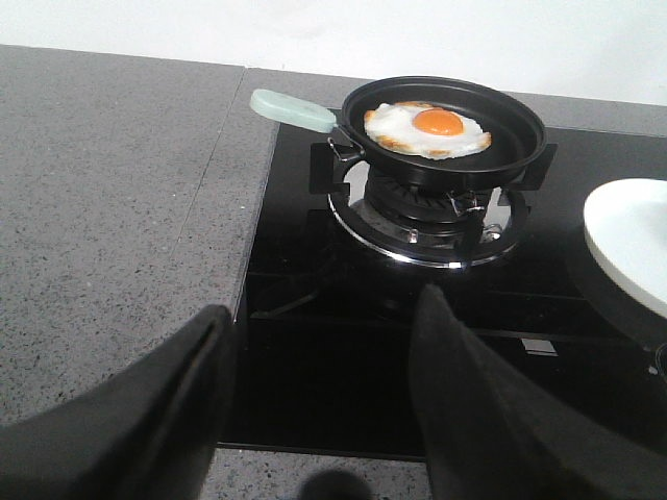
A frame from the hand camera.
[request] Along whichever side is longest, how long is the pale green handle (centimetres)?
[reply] 6.2
